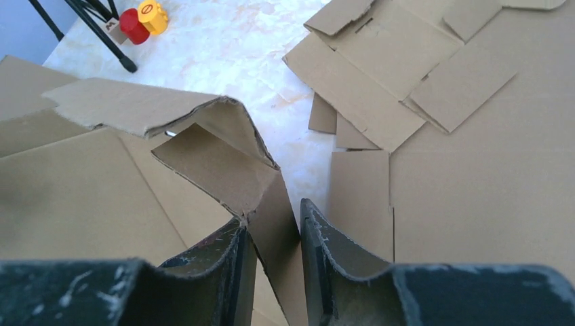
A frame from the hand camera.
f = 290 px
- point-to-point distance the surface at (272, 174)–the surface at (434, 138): 239 millimeters
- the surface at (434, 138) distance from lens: 303 millimeters
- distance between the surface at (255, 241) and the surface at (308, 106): 303 millimeters
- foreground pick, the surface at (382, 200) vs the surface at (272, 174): The surface at (272, 174)
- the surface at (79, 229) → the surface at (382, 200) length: 272 millimeters
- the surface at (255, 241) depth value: 112 millimeters
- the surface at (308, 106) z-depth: 393 millimeters
